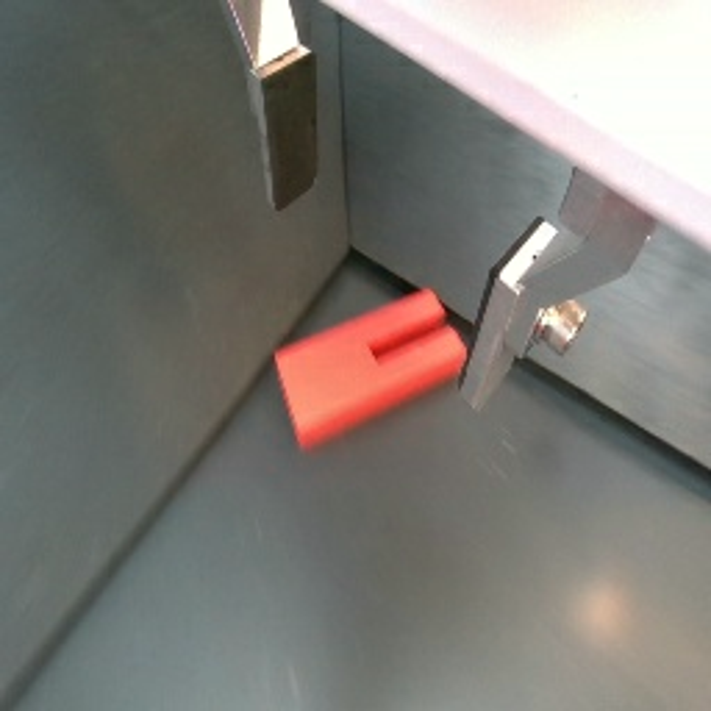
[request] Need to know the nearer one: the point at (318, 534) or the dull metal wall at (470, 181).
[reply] That would be the point at (318, 534).
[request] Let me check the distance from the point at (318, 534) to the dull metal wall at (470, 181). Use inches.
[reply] I'd say 6.9 inches.
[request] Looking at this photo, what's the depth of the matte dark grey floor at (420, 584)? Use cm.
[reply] Roughly 20.1 centimeters from the viewpoint.
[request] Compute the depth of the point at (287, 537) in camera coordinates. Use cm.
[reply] 21.0 centimeters, roughly.
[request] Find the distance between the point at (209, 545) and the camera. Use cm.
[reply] About 20.7 centimeters from the camera.
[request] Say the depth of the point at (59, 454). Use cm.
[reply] The camera is 18.3 centimeters from the point at (59, 454).
